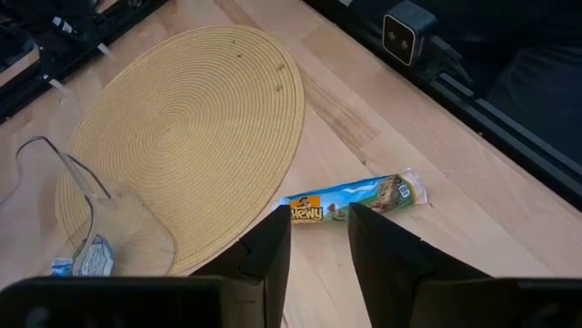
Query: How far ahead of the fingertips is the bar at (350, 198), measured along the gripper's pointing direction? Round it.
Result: about 0.14 meters
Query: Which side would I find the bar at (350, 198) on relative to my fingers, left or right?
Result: right
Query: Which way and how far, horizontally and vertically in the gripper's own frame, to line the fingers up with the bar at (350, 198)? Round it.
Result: 0.04 meters to the right and 0.06 meters down
